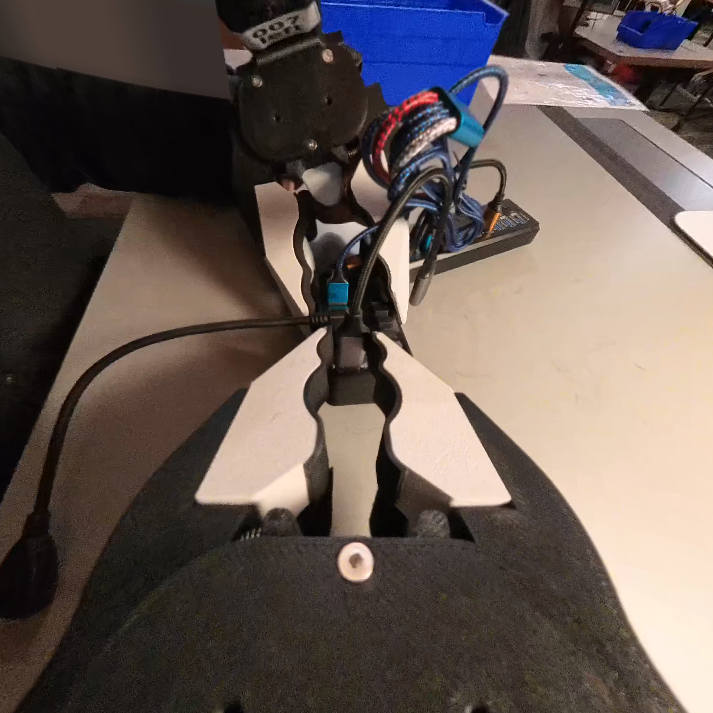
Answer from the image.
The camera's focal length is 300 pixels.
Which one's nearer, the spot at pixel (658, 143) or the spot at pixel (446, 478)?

The spot at pixel (446, 478)

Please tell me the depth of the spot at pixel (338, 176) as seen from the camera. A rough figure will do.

19 centimeters

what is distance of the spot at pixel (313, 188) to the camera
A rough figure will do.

19 centimeters

